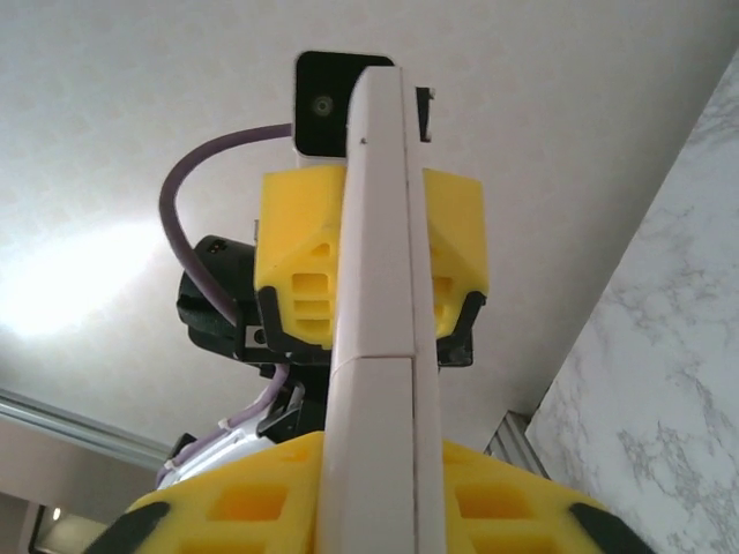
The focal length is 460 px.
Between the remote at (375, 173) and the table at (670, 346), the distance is 49.8 cm.
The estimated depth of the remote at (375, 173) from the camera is 9.8 cm.
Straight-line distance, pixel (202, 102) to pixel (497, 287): 49.8 cm.
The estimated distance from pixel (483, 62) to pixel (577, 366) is 43.0 cm.
